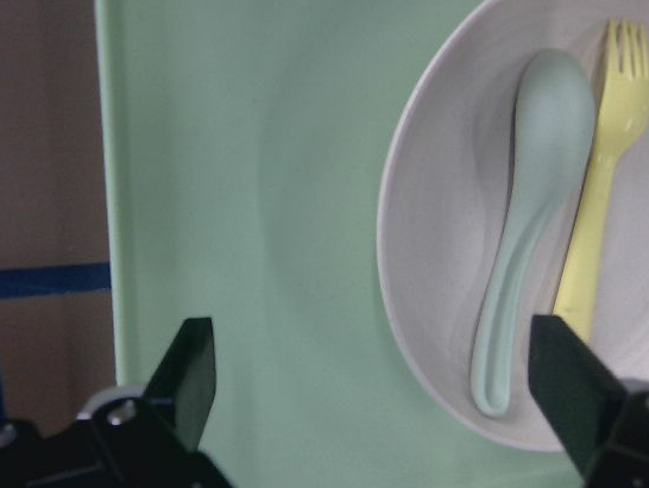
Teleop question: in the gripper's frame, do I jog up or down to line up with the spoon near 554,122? up
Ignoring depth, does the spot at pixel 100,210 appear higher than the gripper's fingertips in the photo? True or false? true
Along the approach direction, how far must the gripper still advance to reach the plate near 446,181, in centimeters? 5.8 centimeters
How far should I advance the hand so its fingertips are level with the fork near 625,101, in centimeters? 7.8 centimeters
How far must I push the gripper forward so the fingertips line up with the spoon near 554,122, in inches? 2.4 inches
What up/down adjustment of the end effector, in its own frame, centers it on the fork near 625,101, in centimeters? up 6.4 centimeters
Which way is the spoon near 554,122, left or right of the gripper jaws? right
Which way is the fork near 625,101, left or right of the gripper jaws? right
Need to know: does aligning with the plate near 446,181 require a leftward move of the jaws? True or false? false
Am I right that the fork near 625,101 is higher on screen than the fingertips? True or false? true
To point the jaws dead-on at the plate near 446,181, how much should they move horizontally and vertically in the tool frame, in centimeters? right 3.1 centimeters / up 3.5 centimeters
